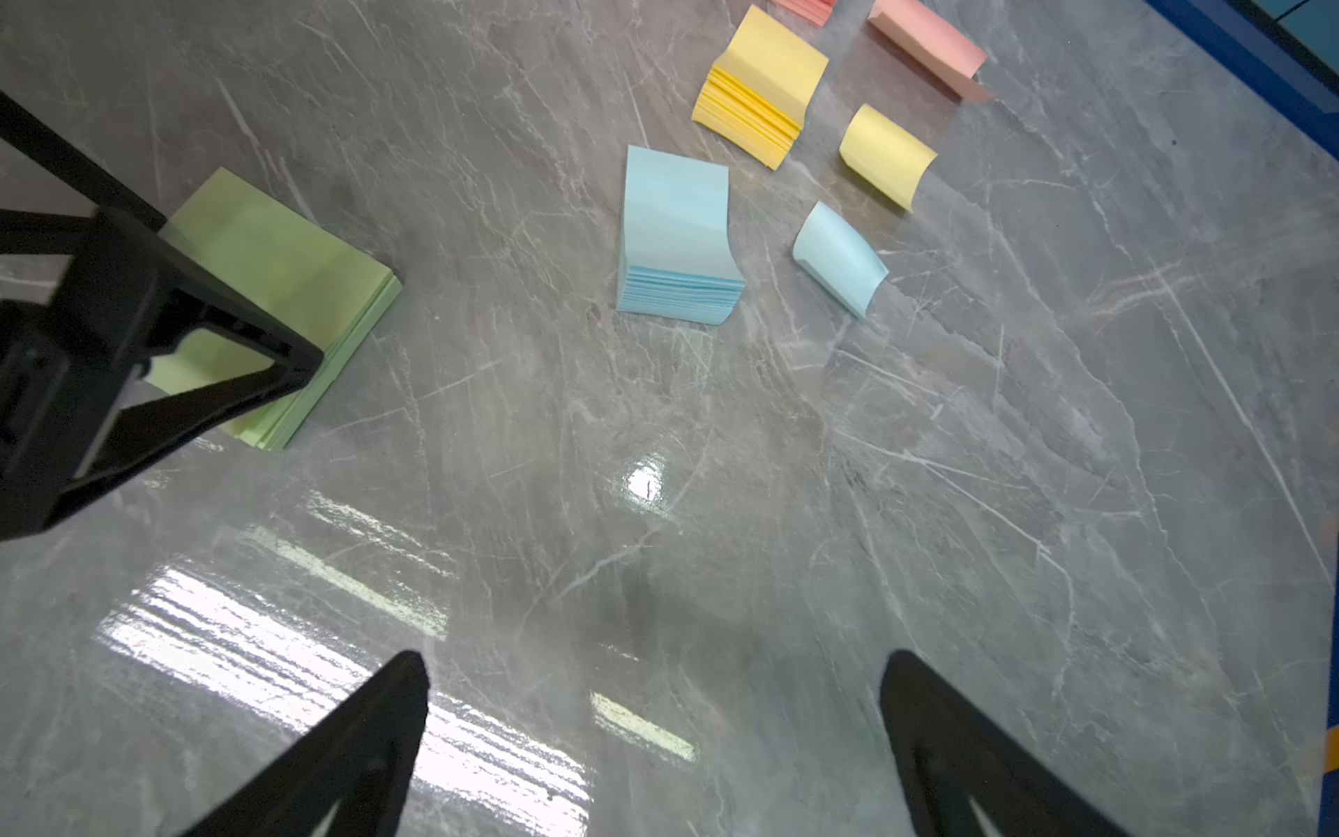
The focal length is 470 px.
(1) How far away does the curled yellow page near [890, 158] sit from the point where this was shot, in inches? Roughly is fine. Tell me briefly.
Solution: The range from the camera to the curled yellow page near [890, 158] is 11 inches.
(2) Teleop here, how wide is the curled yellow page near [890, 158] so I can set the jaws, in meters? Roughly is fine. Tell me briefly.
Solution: The real width of the curled yellow page near [890, 158] is roughly 0.04 meters.
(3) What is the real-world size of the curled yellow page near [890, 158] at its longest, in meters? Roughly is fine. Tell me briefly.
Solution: The longest measurement of the curled yellow page near [890, 158] is around 0.05 meters.
